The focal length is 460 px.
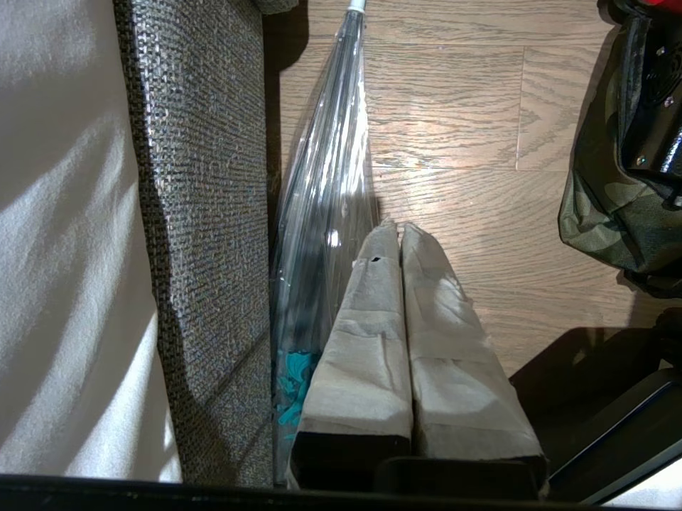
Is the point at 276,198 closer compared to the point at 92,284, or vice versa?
the point at 92,284

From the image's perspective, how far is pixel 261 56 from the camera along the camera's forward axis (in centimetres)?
39.5

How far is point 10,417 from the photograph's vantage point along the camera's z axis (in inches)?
5.24

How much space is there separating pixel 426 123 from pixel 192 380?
377 mm

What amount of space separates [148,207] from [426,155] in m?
0.357

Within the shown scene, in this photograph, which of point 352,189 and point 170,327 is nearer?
point 170,327

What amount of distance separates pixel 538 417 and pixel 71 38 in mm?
600

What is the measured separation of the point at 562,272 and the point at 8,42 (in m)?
0.531

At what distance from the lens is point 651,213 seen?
16.13 inches

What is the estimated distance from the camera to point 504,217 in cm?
51.9

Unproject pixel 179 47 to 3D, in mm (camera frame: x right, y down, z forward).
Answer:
(-81, -104, 232)

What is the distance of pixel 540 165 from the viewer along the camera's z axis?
0.508m

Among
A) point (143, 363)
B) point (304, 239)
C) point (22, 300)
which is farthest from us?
point (304, 239)

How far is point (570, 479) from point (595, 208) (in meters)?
0.275

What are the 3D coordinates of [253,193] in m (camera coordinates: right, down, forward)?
(-0.072, -0.051, 0.379)

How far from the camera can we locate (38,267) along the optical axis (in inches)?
5.64

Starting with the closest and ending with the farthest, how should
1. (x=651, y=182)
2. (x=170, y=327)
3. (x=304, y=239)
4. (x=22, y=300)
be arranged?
(x=22, y=300), (x=170, y=327), (x=651, y=182), (x=304, y=239)

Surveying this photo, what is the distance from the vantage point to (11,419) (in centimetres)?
13.3

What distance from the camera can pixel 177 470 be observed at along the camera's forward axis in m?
0.224

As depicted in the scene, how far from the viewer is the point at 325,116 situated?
0.486m

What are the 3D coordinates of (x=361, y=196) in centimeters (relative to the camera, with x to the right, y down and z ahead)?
(2.2, -6.4, 49.9)

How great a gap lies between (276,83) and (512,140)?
10.60 inches

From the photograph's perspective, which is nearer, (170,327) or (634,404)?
(170,327)
